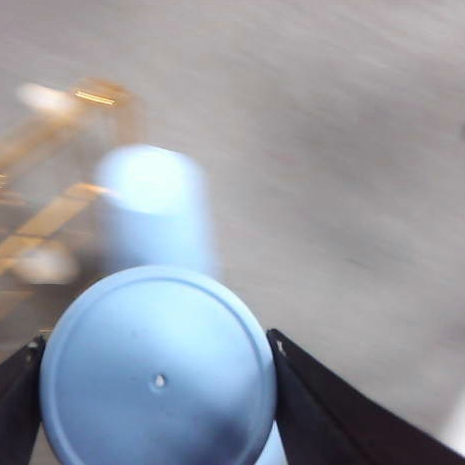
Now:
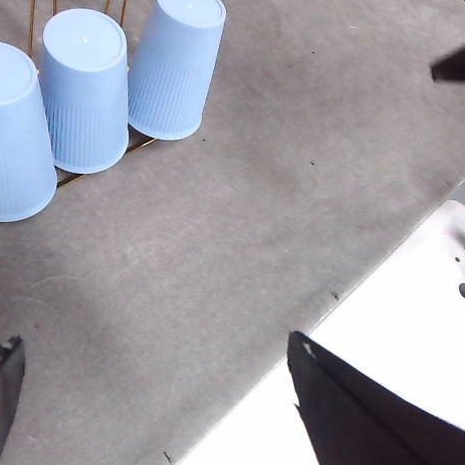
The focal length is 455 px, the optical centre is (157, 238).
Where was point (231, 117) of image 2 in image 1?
[264, 235]
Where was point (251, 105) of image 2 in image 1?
[286, 214]
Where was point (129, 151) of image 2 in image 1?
hidden
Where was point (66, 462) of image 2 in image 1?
out of view
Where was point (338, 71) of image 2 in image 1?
[389, 137]
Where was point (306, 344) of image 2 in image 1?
on the gripper
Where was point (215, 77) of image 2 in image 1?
[238, 189]
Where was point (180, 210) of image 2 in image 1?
hidden
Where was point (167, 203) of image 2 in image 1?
hidden
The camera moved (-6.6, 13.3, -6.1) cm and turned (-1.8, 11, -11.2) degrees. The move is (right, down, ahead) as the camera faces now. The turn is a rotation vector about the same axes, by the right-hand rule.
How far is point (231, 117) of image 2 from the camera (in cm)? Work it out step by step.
Match in image 1: (264, 235)
Lens distortion: small
Without the rotation = (264, 235) rotated by (1.8, -11, 11.2) degrees = (175, 233)
Shift in y = 233 - 117 = 116 px
Pixels from centre = 233 - 238 = -5 px
Depth = (focal length × move down - pixels from centre × move ahead) / shift = (455 × 13.3 - (-5) × (-6.1)) / 116 = (6051.5 - 30.5) / 116 = 6021 / 116 = 51.9 cm
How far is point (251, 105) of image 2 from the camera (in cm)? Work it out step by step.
Match in image 1: (286, 214)
Lens distortion: small
Without the rotation = (286, 214) rotated by (1.8, -11, 11.2) degrees = (200, 217)
Shift in y = 217 - 105 = 112 px
Pixels from centre = 217 - 238 = -21 px
Depth = (focal length × move down - pixels from centre × move ahead) / shift = (455 × 13.3 - (-21) × (-6.1)) / 112 = (6051.5 - 128.1) / 112 = 5923.4 / 112 = 52.9 cm
